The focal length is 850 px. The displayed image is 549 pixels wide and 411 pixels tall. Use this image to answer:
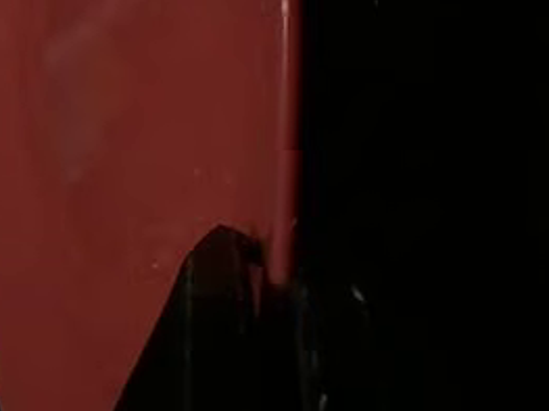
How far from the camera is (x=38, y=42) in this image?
0.204 m

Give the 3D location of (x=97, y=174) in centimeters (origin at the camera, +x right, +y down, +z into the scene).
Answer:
(-3.7, -0.6, 17.1)

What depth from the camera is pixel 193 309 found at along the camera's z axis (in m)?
0.082

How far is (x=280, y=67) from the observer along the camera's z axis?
7.6cm

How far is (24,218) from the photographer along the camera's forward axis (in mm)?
205

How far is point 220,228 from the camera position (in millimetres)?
90

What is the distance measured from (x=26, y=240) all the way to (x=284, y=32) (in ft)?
0.459

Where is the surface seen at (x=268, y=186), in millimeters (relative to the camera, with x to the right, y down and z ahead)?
(-1, -2, 75)

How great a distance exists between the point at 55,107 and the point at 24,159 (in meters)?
0.021

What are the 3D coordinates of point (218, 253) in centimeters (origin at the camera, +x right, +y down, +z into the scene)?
(-0.6, 0.5, 8.6)

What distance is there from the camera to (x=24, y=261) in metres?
0.199

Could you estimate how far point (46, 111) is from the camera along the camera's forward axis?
0.649 feet

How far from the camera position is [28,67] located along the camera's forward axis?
208 mm

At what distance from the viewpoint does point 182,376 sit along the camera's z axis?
0.078 metres
